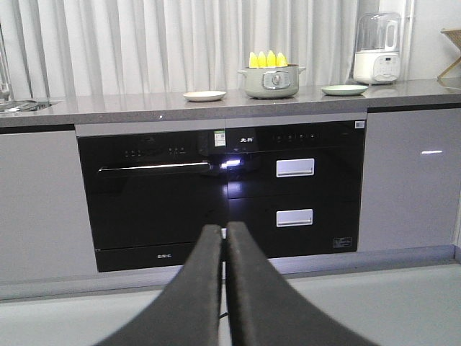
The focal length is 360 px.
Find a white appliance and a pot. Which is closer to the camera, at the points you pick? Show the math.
White appliance: pixel (377, 61), depth ≈ 183.3 cm
Pot: pixel (264, 82), depth ≈ 150.1 cm
Depths: 150.1 < 183.3
Answer: pot
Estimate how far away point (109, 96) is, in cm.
190.8
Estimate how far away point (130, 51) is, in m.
1.94
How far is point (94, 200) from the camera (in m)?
1.49
